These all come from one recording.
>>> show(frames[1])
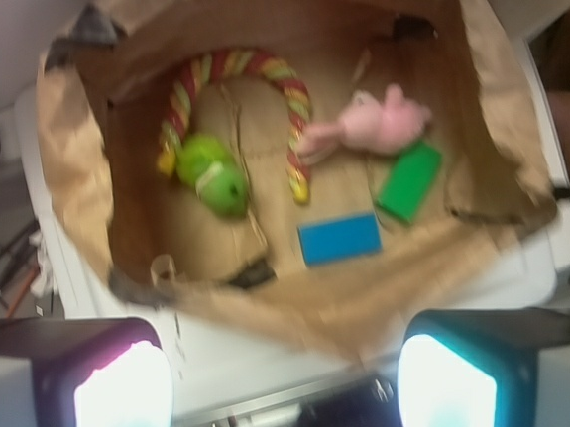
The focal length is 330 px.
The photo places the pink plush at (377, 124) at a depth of 24.4cm.
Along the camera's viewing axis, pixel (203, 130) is 27.5cm out.
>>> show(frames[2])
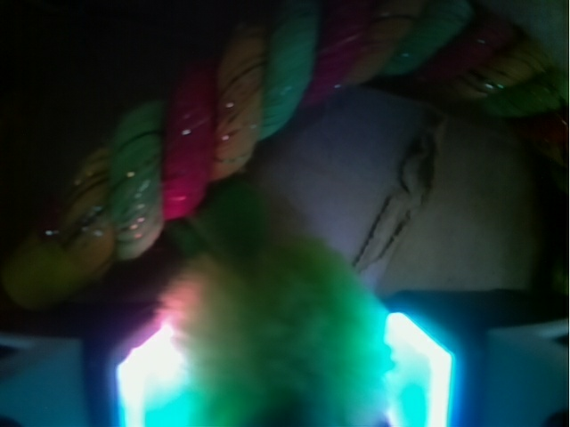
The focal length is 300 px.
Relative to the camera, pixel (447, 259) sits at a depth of 8.6cm.
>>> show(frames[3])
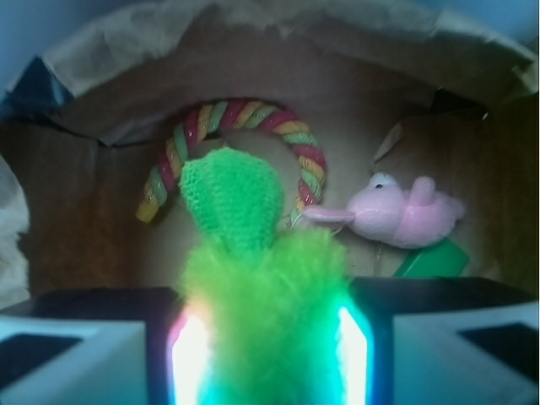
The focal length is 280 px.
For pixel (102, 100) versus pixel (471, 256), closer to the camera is pixel (102, 100).
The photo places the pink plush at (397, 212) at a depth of 15.8cm.
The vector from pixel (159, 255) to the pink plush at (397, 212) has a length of 16.3cm.
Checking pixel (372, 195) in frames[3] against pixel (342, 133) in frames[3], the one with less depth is pixel (372, 195) in frames[3].
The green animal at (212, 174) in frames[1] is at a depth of 24.6cm.
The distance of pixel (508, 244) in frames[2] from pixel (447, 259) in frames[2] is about 2.2cm.
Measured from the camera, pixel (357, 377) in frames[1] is 28.3cm away.
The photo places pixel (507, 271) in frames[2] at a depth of 8.7cm.
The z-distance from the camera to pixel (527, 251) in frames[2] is 8.7cm.
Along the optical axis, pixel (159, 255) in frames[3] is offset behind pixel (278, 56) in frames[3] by 5.0cm.
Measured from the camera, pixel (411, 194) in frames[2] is 8.3cm away.
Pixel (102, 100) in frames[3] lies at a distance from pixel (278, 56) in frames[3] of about 10.2cm.
